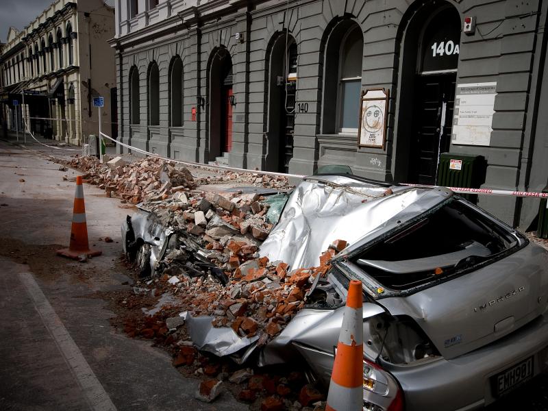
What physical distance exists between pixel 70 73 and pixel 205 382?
124 feet

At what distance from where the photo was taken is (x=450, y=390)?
7.41 ft

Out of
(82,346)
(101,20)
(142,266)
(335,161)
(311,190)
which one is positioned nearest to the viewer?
(82,346)

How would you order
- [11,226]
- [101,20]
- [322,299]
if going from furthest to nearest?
[101,20] → [11,226] → [322,299]

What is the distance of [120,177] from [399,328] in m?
11.8

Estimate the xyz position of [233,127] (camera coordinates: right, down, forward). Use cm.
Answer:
(-153, -294, 1648)

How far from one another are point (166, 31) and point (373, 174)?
14.7 metres

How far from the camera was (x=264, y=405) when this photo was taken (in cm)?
278

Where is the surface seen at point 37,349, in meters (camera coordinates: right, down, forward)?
(-1.95, 1.18, 3.62)

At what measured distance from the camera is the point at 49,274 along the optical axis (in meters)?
5.47

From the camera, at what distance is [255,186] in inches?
501

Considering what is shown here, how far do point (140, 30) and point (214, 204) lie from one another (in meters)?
19.7

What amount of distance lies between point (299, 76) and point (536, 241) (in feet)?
27.0

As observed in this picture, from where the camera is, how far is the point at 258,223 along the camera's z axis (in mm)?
5742

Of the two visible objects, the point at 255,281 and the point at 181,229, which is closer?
the point at 255,281

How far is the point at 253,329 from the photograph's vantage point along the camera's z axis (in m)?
3.37

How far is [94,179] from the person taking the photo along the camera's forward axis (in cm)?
1398

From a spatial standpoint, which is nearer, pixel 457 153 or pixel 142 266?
pixel 142 266

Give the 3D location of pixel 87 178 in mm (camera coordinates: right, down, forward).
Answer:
(-6076, -881, 14305)

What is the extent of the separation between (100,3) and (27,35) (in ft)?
57.5

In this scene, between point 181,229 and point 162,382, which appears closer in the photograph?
point 162,382

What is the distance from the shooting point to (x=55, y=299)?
4.68 m

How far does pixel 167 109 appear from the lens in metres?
21.7
